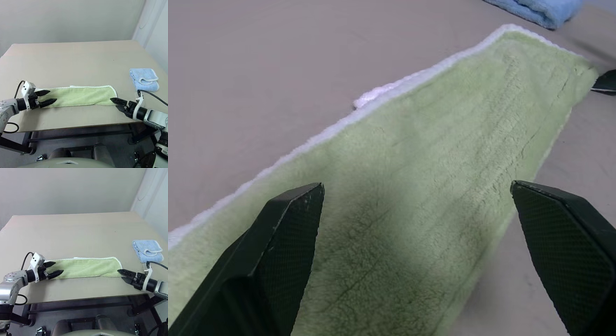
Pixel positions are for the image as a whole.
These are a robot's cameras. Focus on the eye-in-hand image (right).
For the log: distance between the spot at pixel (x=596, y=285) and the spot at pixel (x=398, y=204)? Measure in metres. 0.076m.
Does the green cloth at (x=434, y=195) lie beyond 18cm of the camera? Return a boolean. False
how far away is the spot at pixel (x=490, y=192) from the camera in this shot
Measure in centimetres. 14.3cm.
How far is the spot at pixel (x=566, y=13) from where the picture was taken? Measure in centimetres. 39.8cm.
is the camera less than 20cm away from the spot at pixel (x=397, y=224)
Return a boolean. True
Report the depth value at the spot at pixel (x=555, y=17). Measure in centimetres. 39.4cm.
